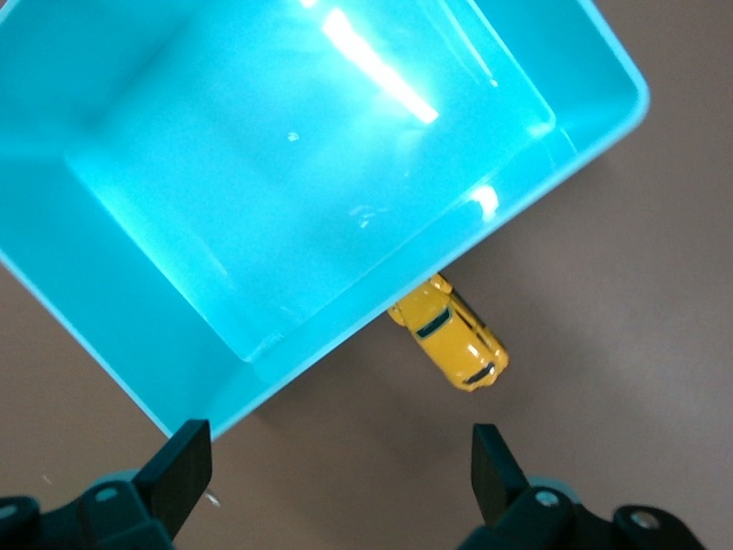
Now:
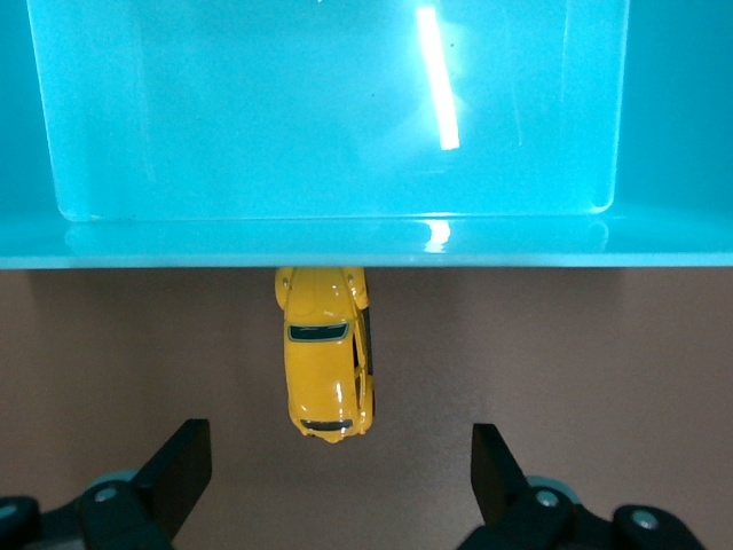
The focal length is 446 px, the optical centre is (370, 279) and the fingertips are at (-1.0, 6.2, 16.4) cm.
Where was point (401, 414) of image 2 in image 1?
[522, 337]
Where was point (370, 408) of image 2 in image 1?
[499, 347]
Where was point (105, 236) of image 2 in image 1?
[278, 358]
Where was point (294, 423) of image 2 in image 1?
[460, 387]
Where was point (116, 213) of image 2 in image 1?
[272, 339]
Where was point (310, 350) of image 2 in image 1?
[437, 337]
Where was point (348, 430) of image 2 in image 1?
[495, 369]
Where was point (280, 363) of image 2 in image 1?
[426, 357]
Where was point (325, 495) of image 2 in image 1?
[514, 420]
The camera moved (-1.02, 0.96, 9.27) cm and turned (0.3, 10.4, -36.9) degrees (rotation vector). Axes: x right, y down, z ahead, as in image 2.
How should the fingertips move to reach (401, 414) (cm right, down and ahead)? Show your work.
Match in image 1: (522, 337)
Lens distortion: small
Without the rotation = (522, 337) rotated by (-0.3, -10.4, 36.9) degrees = (379, 390)
Parallax in y = 390 - 414 = -24 px
Pixels from centre = 390 - 279 = 111 px
Depth = (focal length × move down - pixels from centre × move ahead) / parallax = (446 × 0.96 - 111 × 9.27) / (-24) = (428.16 - 1028.97) / (-24) = -600.81 / (-24) = 25.0 cm
Right of the camera = (x - centre x) × depth / focal length = (401 - 370) × 25.0 / 446 = 1.7 cm
Down from the camera = (y - centre y) × depth / focal length = (414 - 279) × 25.0 / 446 = 7.6 cm
Offset = (right, down, depth) - fingertips = (1.7, 7.6, 25.0) - (-1.0, 6.2, 16.4) = (2.7, 1.4, 8.6) cm
If I closed now, would that point be between the fingertips? no
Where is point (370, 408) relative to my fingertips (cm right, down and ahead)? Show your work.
Match in image 1: (499, 347)
Lens distortion: small
Without the rotation = (499, 347) rotated by (-0.3, -10.4, 36.9) degrees = (355, 385)
Parallax in y = 385 - 408 = -23 px
Pixels from centre = 385 - 279 = 106 px
Depth = (focal length × move down - pixels from centre × move ahead) / parallax = (446 × 0.96 - 106 × 9.27) / (-23) = (428.16 - 982.62) / (-23) = -554.46 / (-23) = 24.1 cm
Right of the camera = (x - centre x) × depth / focal length = (370 - 370) × 24.1 / 446 = 0.0 cm
Down from the camera = (y - centre y) × depth / focal length = (408 - 279) × 24.1 / 446 = 7.0 cm
Offset = (right, down, depth) - fingertips = (0.0, 7.0, 24.1) - (-1.0, 6.2, 16.4) = (1.0, 0.8, 7.7) cm
If I closed now, would that point be between the fingertips? no
